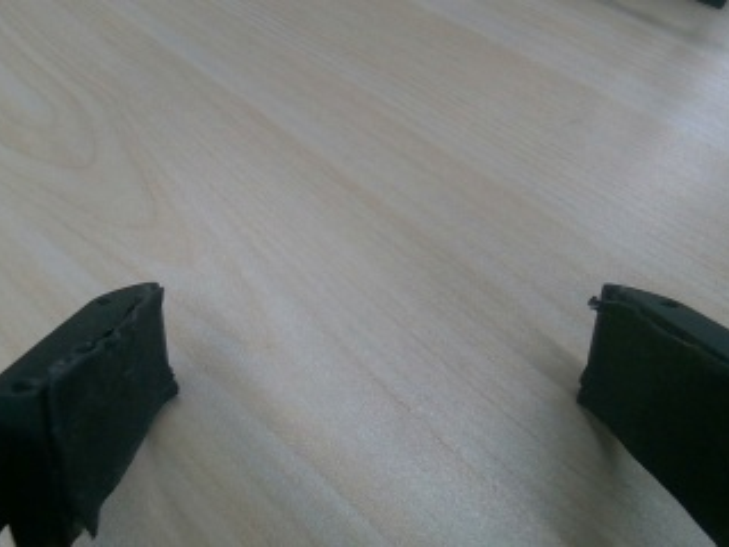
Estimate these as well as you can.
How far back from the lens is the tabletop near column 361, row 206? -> 5.1 inches
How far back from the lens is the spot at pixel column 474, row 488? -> 3.7 inches
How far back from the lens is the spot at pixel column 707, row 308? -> 4.6 inches
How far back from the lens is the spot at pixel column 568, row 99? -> 6.2 inches
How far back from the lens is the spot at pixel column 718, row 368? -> 2.5 inches
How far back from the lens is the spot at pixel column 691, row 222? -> 5.2 inches
